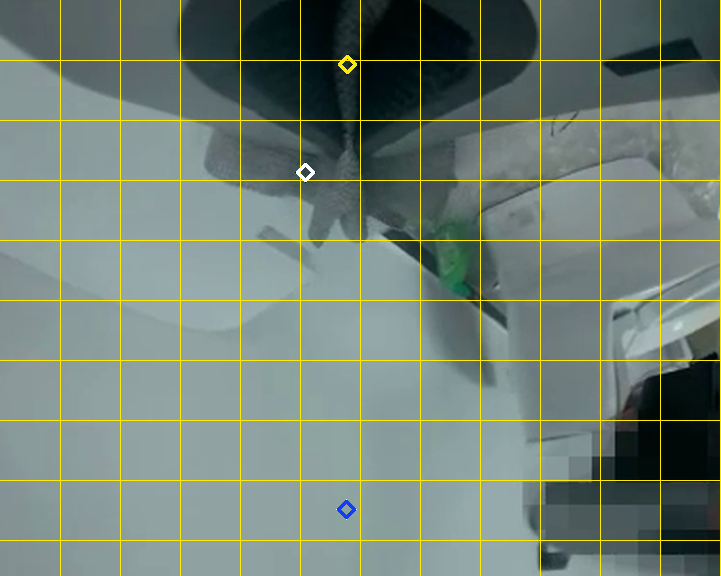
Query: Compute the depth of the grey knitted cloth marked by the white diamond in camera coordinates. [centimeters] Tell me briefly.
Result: Looks like 12.0 cm.
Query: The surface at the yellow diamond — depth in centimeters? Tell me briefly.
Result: It's about 9.7 cm away.
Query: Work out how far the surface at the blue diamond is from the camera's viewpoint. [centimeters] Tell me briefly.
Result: I'd estimate 36.2 cm.
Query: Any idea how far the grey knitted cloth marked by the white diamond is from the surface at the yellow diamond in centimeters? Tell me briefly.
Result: Somewhere around 4.7 cm.
